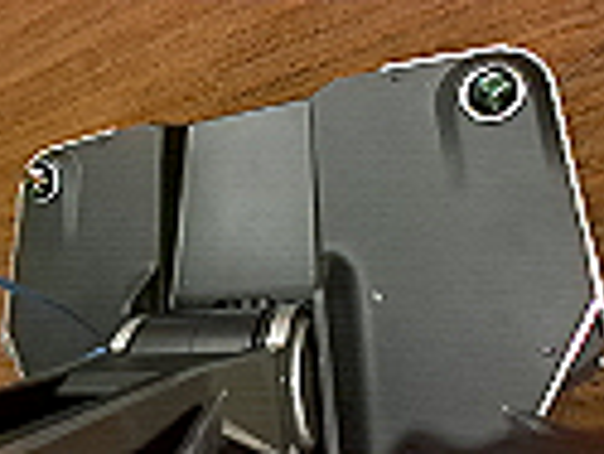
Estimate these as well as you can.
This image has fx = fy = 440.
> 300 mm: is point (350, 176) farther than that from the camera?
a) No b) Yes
b) Yes
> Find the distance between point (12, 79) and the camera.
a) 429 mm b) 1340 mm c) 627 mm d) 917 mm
d) 917 mm
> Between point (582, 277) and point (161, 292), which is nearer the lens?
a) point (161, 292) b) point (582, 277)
b) point (582, 277)
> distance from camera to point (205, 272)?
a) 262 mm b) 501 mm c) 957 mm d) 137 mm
b) 501 mm
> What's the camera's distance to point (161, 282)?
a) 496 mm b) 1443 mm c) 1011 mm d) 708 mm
a) 496 mm
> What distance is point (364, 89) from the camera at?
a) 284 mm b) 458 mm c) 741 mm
b) 458 mm
